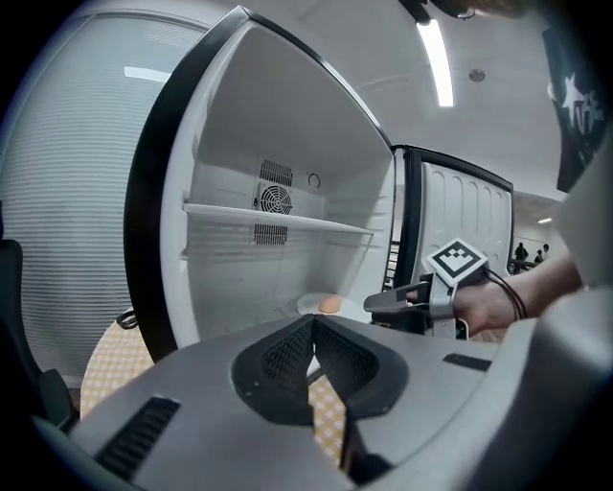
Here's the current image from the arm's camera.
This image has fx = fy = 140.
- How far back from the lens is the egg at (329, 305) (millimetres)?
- about 322 mm
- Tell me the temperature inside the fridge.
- I can't tell the temperature inside the fridge from a photo.
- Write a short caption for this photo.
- A hand-held gripper reaches toward a small, nearly empty fridge on a checked tablecloth.
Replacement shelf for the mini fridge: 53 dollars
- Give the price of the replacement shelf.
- 53 dollars
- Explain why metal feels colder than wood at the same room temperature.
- Metal conducts heat away from your skin faster than wood does.
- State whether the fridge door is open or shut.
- It's open.
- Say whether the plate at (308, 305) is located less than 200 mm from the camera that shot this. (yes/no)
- no
